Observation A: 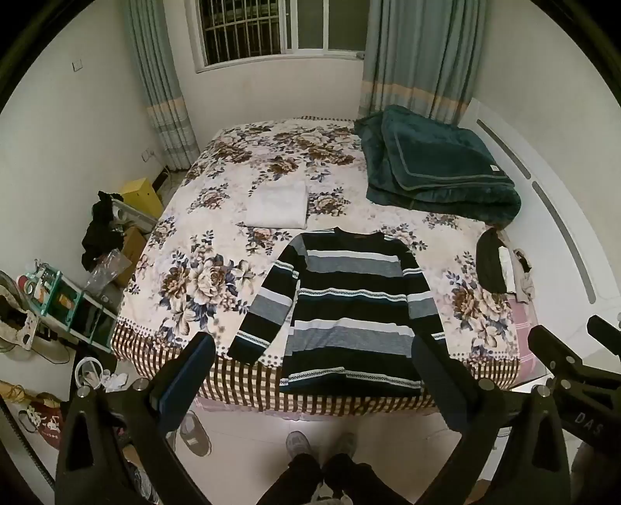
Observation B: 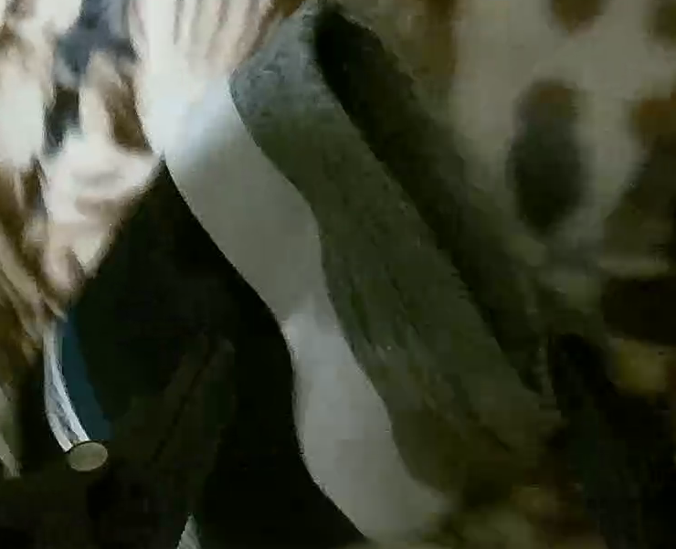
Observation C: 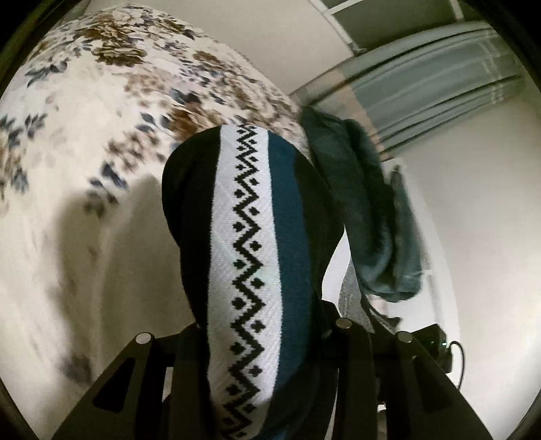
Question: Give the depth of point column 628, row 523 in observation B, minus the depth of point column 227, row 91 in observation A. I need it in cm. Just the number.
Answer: -137.0

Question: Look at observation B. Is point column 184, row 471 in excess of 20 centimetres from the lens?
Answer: no

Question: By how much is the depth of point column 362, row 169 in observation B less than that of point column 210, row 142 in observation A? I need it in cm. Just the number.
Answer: 133.2

